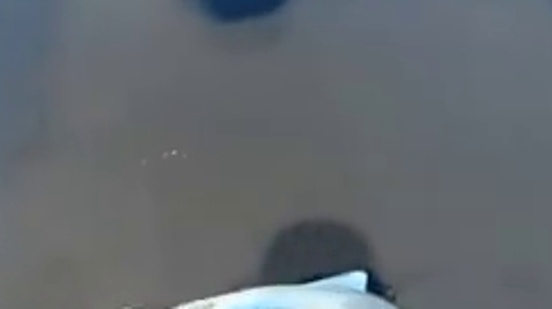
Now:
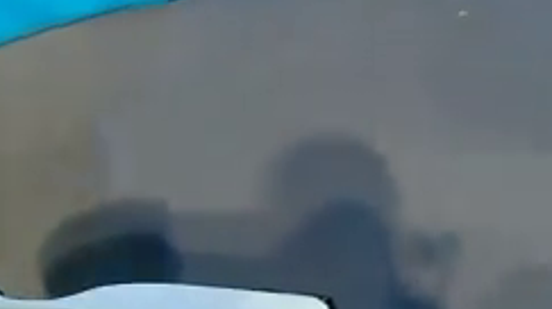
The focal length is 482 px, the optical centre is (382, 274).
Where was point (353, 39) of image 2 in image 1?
[67, 226]
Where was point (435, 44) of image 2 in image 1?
[152, 205]
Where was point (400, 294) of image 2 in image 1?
out of view
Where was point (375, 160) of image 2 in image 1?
out of view
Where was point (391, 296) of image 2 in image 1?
out of view
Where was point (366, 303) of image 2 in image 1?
out of view
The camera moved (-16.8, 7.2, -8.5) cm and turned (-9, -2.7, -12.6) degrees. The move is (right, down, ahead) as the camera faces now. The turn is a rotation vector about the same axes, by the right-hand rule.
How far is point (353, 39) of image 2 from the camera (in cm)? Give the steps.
In image 1: (67, 226)
Lens distortion: too large to triangulate
Depth by eye ≈ 37.0 cm
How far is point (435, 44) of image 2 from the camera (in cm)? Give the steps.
In image 1: (152, 205)
Lens distortion: too large to triangulate
Depth by eye ≈ 37.5 cm
